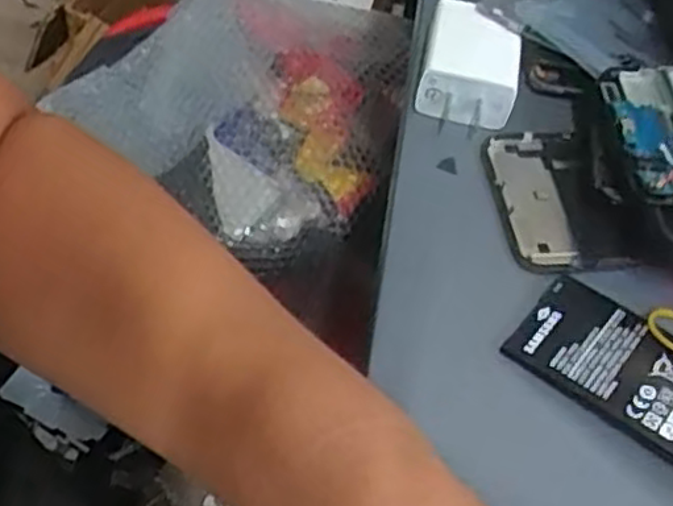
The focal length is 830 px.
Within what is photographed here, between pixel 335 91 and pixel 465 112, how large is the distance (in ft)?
1.494

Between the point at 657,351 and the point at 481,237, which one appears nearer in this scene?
the point at 657,351

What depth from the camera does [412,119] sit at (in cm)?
36.4

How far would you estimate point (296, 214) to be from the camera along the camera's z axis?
765mm

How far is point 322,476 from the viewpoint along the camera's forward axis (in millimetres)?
203

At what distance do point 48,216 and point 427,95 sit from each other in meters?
0.163

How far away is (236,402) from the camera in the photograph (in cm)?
22.8

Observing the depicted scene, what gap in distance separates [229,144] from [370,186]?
5.54 inches

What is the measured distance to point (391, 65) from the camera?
81.2cm

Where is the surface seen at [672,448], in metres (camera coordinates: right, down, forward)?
(0.109, 0.064, 0.267)

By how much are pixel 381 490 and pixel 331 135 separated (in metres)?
0.605

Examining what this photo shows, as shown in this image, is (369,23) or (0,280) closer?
(0,280)

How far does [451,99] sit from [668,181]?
9.9 cm

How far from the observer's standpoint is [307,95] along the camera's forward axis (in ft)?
2.617

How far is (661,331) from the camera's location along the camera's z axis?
29.5 centimetres

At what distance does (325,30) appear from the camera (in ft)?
2.792

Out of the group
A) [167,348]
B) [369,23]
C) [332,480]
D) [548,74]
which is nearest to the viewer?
[332,480]

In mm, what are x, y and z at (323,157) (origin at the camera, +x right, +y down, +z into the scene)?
(-12, -88, 774)

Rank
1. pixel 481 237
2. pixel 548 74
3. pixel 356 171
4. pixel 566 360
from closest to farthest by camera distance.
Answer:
pixel 566 360
pixel 481 237
pixel 548 74
pixel 356 171

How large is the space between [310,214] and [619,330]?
0.488 metres

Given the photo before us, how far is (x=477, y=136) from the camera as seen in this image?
357 millimetres

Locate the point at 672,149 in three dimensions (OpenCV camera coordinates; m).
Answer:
(0.122, -0.037, 0.303)

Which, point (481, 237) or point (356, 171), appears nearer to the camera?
point (481, 237)
